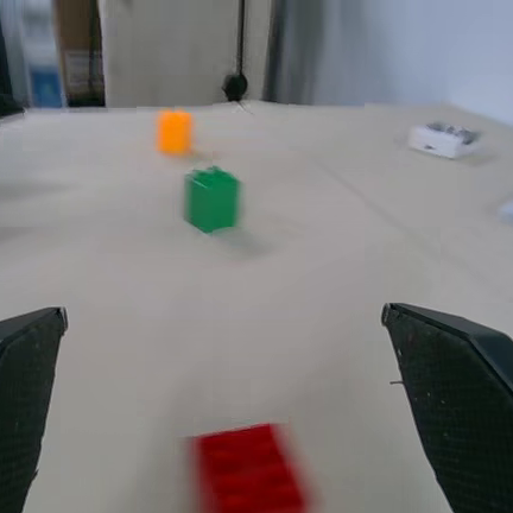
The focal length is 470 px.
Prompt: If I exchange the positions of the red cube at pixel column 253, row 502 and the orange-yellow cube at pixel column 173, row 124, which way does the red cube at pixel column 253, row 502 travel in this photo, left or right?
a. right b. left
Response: b

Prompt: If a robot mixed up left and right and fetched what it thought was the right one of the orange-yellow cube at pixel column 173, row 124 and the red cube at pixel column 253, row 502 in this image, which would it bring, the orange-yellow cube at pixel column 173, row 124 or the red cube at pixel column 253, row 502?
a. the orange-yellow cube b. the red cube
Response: a

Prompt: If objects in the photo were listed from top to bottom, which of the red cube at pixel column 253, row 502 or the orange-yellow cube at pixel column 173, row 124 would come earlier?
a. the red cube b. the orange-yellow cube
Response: b

